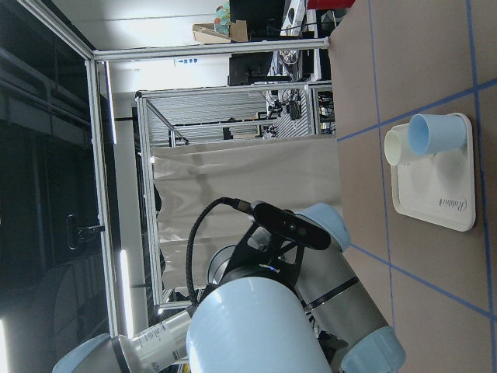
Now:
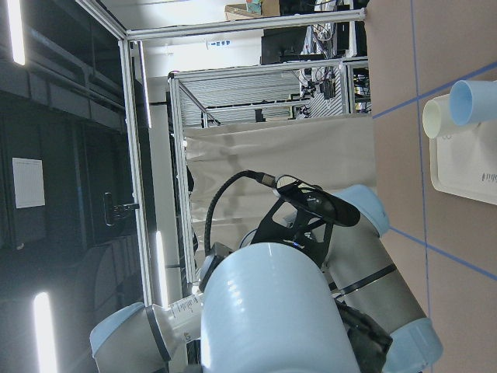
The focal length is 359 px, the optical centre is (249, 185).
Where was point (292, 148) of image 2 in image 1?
[260, 167]
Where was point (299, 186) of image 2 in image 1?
moved
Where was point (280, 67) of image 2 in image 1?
[248, 89]
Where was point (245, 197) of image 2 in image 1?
[214, 217]
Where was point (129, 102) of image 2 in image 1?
[95, 123]
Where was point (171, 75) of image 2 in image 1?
[138, 94]
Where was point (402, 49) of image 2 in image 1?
[364, 78]
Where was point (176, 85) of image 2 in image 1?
[144, 103]
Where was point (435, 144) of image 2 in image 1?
[396, 170]
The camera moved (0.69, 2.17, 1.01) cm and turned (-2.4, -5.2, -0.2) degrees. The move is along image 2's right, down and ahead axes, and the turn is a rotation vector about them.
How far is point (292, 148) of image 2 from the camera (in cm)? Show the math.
In image 1: (260, 167)
Lens distortion: small
Corrected for the turn = (260, 167) rotated by (2.4, 5.2, 0.2) degrees = (293, 152)
Shift in y = 152 - 148 = 4 px, too small to triangulate
Estimated depth ~ 195.1 cm
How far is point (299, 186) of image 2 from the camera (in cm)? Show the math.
In image 1: it moved, so can't triangulate
Estimated depth ~ 34.7 cm
